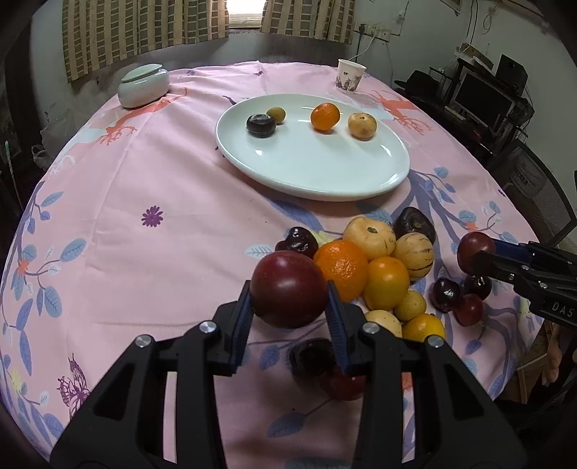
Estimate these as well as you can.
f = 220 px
The z-distance from the camera to the dark red plum is ten centimetres.
The real-world width of the dark red plum is close to four centimetres.
Comparing how far the white oval plate and the paper cup are from the camera, the nearer is the white oval plate.
The distance between the lens and the pale lidded jar is thirty-four centimetres.
